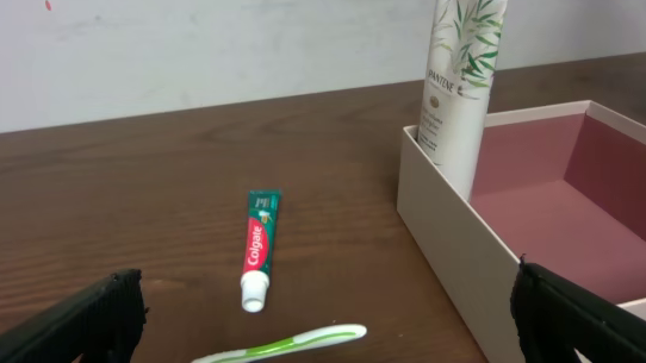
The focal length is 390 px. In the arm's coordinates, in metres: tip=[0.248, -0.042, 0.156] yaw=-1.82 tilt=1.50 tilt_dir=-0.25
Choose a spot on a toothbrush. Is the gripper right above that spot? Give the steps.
Toothbrush: at (331, 335)
Spot straight below the gripper: below the picture
Error right in the picture ≈ 0.006 m
Error up in the picture ≈ 0.098 m
Picture right, in the arm's axes = (cos(yaw), sin(yaw)) = (cos(-1.82), sin(-1.82)) = (-0.247, -0.969)
Picture up, in the arm's axes = (-sin(yaw), cos(yaw)) = (0.969, -0.247)
Move = error right × picture right + error up × picture up = 0.006 × (-0.247, -0.969) + 0.098 × (0.969, -0.247) = (0.093, -0.030) m
Target = tip + move = (0.248, -0.042) + (0.093, -0.030) = (0.341, -0.072) m
Length of the move = √(0.093² + (-0.030)²) = 0.098 m
Lined up (within 0.02 m)? 0.098 ≥ 0.02, so no
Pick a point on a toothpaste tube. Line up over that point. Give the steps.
Toothpaste tube: at (262, 198)
Spot straight below the gripper: below the picture
Error right in the picture ≈ -0.060 m
Error up in the picture ≈ 0.246 m
Picture right, in the arm's axes = (cos(yaw), sin(yaw)) = (cos(-1.82), sin(-1.82)) = (-0.247, -0.969)
Picture up, in the arm's axes = (-sin(yaw), cos(yaw)) = (0.969, -0.247)
Move = error right × picture right + error up × picture up = -0.060 × (-0.247, -0.969) + 0.246 × (0.969, -0.247) = (0.253, -0.003) m
Target = tip + move = (0.248, -0.042) + (0.253, -0.003) = (0.501, -0.045) m
Length of the move = √(0.253² + (-0.003)²) = 0.253 m
Lined up before moving (within 0.02 m)? 0.253 ≥ 0.02, so no
